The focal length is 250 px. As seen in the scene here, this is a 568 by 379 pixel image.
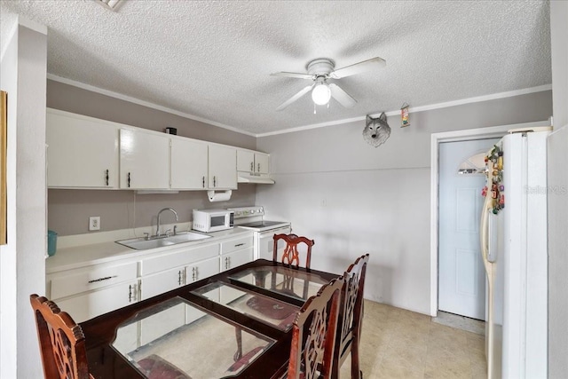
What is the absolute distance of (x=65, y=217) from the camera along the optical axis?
2176 millimetres

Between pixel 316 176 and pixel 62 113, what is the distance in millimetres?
2787

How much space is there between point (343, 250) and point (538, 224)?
2.22 meters

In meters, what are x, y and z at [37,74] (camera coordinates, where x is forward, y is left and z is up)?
(1.45, 1.45, 0.68)

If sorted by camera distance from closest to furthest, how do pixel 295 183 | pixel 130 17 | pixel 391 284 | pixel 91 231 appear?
pixel 130 17
pixel 91 231
pixel 391 284
pixel 295 183

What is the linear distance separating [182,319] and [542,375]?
6.19 feet

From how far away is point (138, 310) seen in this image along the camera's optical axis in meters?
1.38

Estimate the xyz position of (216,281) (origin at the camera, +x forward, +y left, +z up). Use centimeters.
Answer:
(179, 49, -67)

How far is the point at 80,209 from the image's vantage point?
2279 mm

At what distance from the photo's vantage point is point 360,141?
322 cm

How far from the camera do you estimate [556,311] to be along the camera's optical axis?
1127 mm

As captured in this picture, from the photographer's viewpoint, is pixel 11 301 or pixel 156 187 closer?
pixel 11 301

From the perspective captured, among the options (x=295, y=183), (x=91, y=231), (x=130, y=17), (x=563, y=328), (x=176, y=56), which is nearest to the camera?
(x=563, y=328)

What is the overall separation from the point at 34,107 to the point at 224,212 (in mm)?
2068

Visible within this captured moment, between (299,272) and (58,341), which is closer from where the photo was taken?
(58,341)

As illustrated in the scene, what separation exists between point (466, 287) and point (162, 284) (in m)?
3.17

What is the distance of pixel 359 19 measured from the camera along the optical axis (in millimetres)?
1386

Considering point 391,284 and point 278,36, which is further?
point 391,284

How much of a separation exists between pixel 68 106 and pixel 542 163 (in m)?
3.43

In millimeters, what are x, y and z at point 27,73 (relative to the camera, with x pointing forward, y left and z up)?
(1415, 1474, 669)

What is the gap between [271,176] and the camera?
4078mm

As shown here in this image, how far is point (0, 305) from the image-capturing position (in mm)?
1530

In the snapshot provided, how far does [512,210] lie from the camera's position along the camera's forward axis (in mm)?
1336
